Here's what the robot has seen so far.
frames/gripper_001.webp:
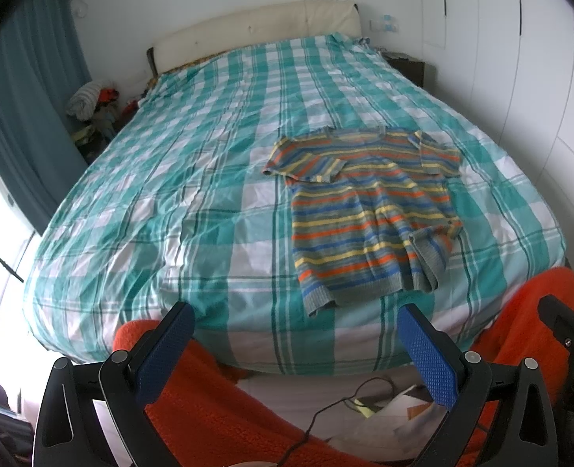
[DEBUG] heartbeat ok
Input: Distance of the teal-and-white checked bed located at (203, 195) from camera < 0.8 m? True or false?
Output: true
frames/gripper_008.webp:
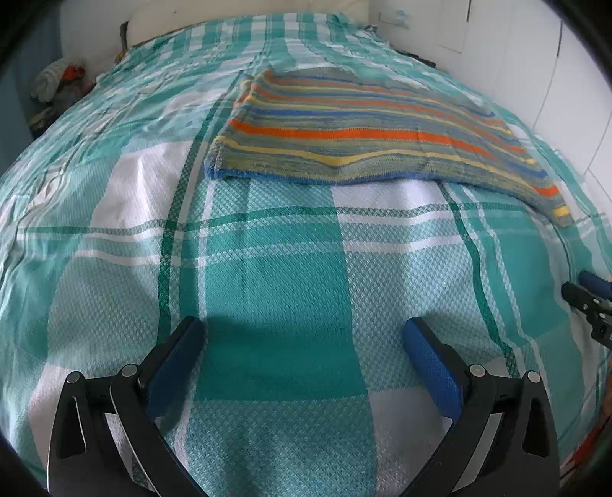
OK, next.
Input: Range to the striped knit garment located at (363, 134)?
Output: about 0.164 m
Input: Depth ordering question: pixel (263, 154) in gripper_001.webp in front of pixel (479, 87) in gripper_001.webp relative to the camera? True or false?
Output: true
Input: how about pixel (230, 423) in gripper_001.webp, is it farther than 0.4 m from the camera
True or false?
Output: false
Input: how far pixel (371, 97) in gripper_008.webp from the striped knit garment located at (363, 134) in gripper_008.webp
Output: about 0.112 m
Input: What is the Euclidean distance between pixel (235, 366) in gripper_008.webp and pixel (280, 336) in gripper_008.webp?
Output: about 0.023 m
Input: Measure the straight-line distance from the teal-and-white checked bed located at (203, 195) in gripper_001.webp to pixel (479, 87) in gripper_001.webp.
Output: about 1.816 m
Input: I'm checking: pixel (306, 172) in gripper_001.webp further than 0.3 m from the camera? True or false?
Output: true
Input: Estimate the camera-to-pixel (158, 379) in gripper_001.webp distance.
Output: about 0.069 m
